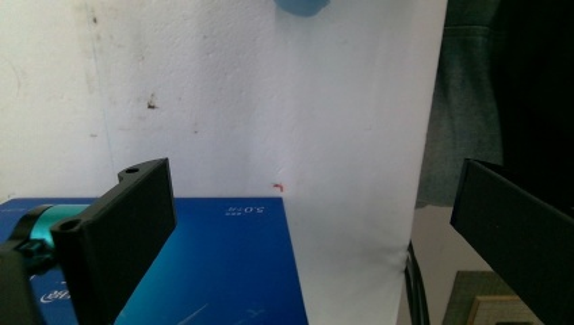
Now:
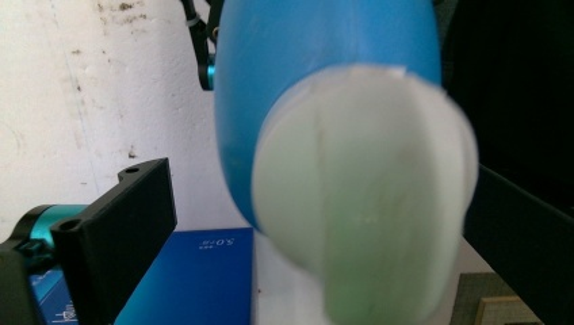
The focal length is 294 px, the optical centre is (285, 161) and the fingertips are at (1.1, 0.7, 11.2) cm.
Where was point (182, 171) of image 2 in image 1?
[208, 128]
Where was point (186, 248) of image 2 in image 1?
[209, 215]
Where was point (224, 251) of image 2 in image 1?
[253, 220]
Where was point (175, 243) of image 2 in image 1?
[197, 210]
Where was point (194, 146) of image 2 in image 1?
[223, 100]
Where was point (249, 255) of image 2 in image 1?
[283, 226]
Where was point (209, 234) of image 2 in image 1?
[235, 202]
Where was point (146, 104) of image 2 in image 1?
[173, 46]
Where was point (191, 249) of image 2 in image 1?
[215, 217]
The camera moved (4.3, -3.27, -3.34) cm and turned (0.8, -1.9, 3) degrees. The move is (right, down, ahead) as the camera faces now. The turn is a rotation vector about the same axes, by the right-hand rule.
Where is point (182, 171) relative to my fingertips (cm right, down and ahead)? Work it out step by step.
Match in image 1: (208, 128)
Lens distortion: small
With the camera's turn undone = (208, 128) rotated by (-0.8, 1.9, -3) degrees = (217, 136)
Parallax in x = 217 - 182 = 35 px
Pixels from centre = 217 - 285 = -68 px
Depth = (focal length × move right - pixels from centre × move ahead) / parallax = (294 × 4.3 - (-68) × (-3.34)) / 35 = (1264.2 - 227.12) / 35 = 1037.08 / 35 = 29.6 cm
Right of the camera = (x - centre x) × depth / focal length = (182 - 285) × 29.6 / 294 = -10.4 cm
Down from the camera = (y - centre y) × depth / focal length = (171 - 161) × 29.6 / 294 = 1.0 cm
From the fingertips = (right, down, depth) - fingertips = (-10.4, 1.0, 29.6) - (1.1, 0.7, 11.2) = (-11.5, 0.3, 18.4) cm
Would closing now pinch that exact spot? no
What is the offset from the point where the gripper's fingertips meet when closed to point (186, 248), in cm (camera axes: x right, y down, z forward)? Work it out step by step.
Match in image 1: (209, 215)
Lens distortion: small
With the camera's turn undone = (209, 215) rotated by (-0.8, 1.9, -3) degrees = (222, 222)
Parallax in x = 222 - 186 = 36 px
Pixels from centre = 222 - 285 = -63 px
Depth = (focal length × move right - pixels from centre × move ahead) / parallax = (294 × 4.3 - (-63) × (-3.34)) / 36 = (1264.2 - 210.42) / 36 = 1053.78 / 36 = 29.3 cm
Right of the camera = (x - centre x) × depth / focal length = (186 - 285) × 29.3 / 294 = -9.9 cm
Down from the camera = (y - centre y) × depth / focal length = (248 - 161) × 29.3 / 294 = 8.7 cm
From the fingertips = (right, down, depth) - fingertips = (-9.9, 8.7, 29.3) - (1.1, 0.7, 11.2) = (-11.0, 8.0, 18.1) cm
Would closing now pinch that exact spot? no
